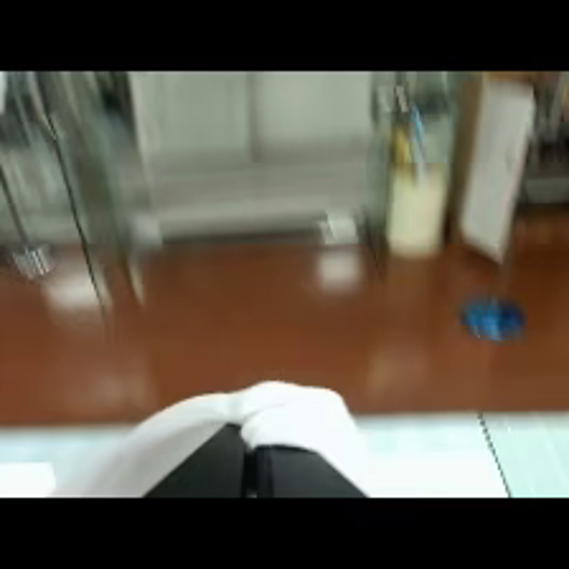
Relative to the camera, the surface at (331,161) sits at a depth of 1.45 m.
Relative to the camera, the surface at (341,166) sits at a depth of 1.46 m.
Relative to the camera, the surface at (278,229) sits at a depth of 1.47 m.
